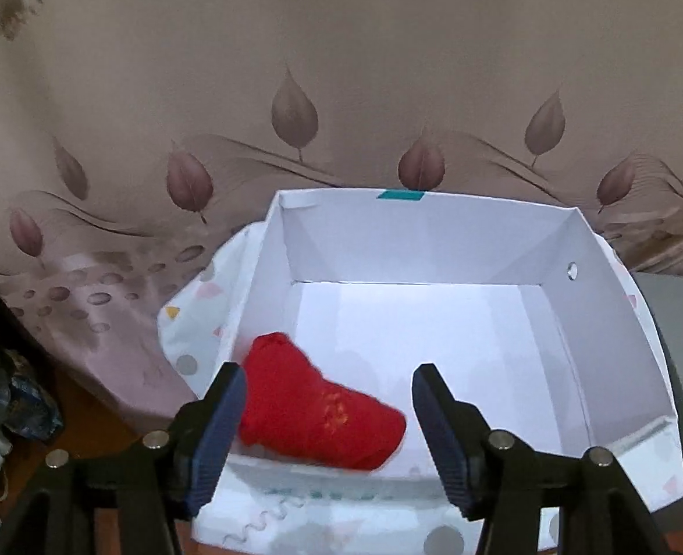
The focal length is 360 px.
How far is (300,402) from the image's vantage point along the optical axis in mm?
193

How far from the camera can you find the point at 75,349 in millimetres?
484

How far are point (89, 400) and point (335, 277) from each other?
0.83m

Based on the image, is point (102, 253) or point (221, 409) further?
point (102, 253)

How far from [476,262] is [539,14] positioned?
0.27 meters

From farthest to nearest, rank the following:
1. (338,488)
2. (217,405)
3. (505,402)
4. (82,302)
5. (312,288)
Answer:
(82,302)
(312,288)
(505,402)
(338,488)
(217,405)

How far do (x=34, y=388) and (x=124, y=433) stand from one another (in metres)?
0.26

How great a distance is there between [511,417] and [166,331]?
1.424 ft

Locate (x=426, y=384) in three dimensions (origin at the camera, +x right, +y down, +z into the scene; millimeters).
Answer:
(26, 32, 103)

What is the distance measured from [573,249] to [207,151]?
16.56 inches

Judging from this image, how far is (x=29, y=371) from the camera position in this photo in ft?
2.04

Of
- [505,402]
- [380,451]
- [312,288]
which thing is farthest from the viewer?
[312,288]

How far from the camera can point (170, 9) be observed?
9.67 inches

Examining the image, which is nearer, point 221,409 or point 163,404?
point 221,409

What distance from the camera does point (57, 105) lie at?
0.28 metres

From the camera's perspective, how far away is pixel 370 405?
0.24m

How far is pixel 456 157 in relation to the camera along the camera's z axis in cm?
39.8

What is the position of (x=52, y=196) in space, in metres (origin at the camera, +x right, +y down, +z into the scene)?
(-0.389, -0.108, 0.357)

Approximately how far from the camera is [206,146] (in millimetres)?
383

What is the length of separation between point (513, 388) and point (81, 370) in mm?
649

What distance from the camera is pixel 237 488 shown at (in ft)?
0.76

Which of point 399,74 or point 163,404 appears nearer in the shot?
point 399,74

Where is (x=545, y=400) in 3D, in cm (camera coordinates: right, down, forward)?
(19.1, 11.5, 28.0)
